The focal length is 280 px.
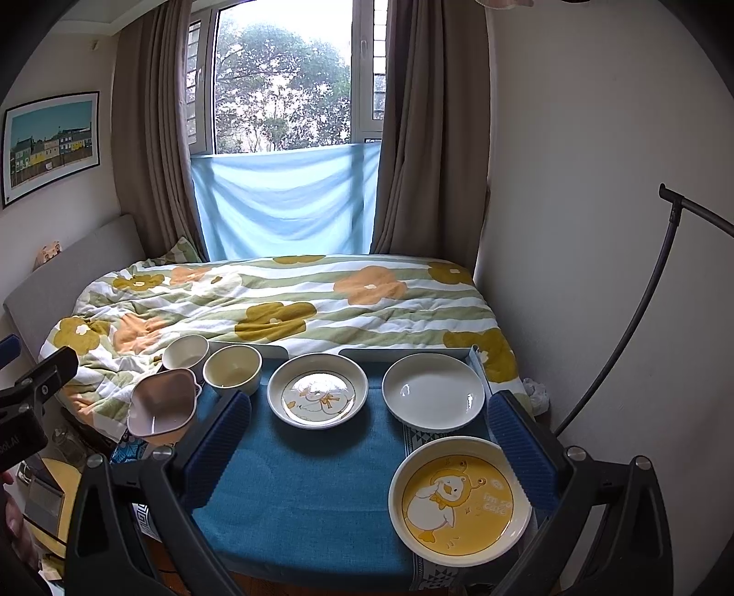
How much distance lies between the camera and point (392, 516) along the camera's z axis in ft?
0.907

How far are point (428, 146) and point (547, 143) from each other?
2.127 ft

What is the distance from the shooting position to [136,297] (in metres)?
0.982

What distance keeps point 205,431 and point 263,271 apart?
1291 millimetres

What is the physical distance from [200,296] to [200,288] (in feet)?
0.236

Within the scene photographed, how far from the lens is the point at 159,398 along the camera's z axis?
0.425 meters

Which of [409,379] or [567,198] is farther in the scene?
[567,198]

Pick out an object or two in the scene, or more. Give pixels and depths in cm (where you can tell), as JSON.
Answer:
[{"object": "black curved stand", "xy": [642, 312]}, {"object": "yellow duck plate", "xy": [459, 500], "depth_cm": 30.9}]

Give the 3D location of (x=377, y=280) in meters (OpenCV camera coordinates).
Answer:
(0.039, -0.136, 1.205)

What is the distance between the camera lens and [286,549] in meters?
0.257

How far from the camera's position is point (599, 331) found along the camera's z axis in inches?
22.01

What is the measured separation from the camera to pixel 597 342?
563mm

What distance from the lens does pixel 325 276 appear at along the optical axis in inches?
48.57

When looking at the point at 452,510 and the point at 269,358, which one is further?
the point at 269,358

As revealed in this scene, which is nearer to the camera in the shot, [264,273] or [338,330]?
[338,330]

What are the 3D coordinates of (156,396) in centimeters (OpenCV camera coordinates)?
(-41.5, 16.5, 42.0)

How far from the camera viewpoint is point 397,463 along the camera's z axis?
0.381 meters

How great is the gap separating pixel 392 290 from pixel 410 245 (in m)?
0.461
